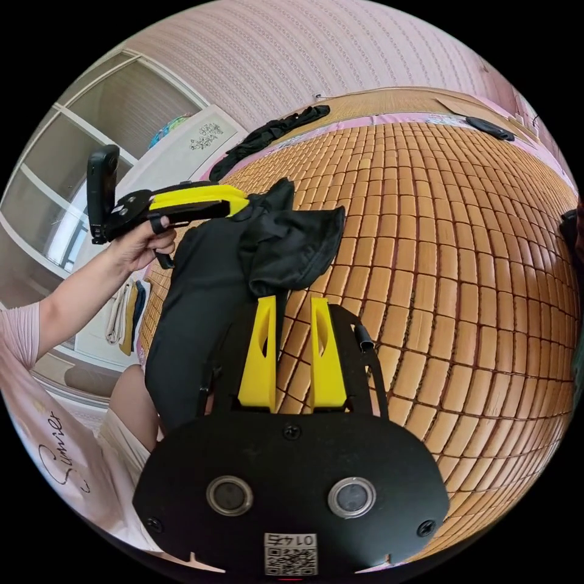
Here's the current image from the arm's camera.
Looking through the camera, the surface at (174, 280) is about 0.413 meters away.
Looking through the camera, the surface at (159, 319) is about 0.408 meters away.
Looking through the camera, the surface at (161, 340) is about 0.352 meters away.
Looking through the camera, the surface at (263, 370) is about 0.070 meters away.
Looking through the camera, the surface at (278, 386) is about 0.175 meters away.
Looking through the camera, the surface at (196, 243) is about 0.425 meters away.
